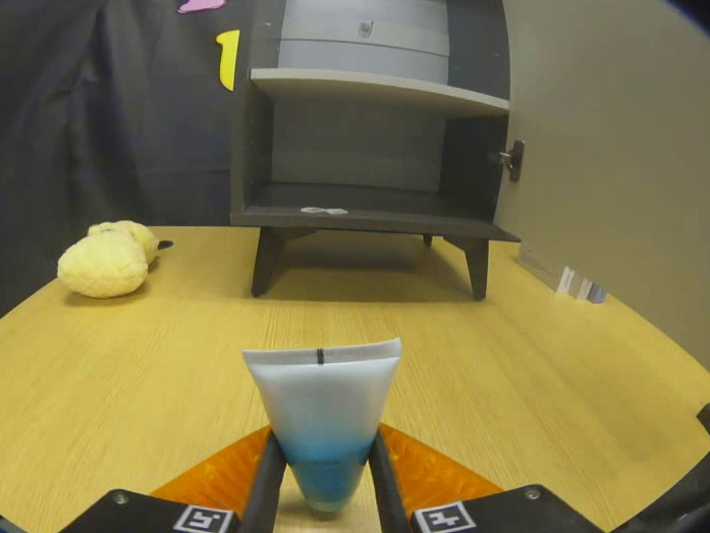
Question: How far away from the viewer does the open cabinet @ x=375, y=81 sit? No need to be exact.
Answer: 33 centimeters

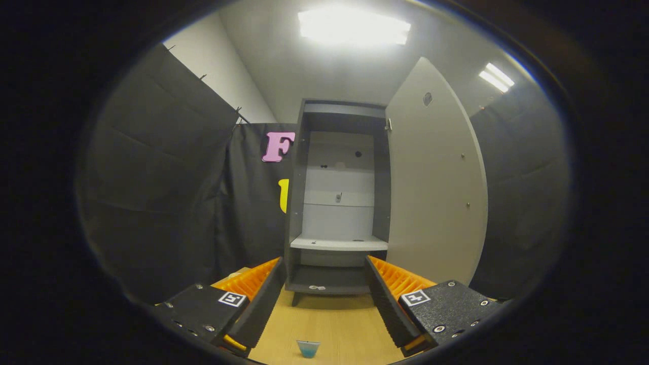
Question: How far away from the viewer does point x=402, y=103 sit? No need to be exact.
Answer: 45 centimeters

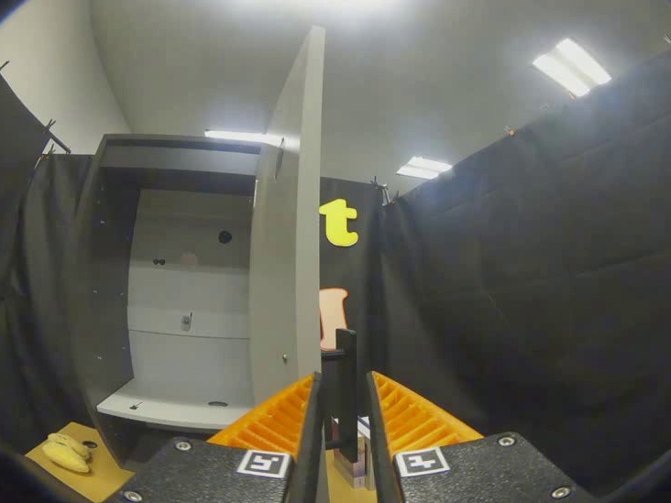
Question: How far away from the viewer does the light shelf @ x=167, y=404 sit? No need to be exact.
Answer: 49 centimeters

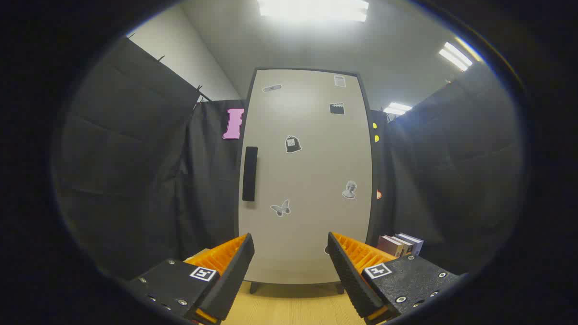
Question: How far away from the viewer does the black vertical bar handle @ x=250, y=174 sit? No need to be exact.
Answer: 37 centimeters

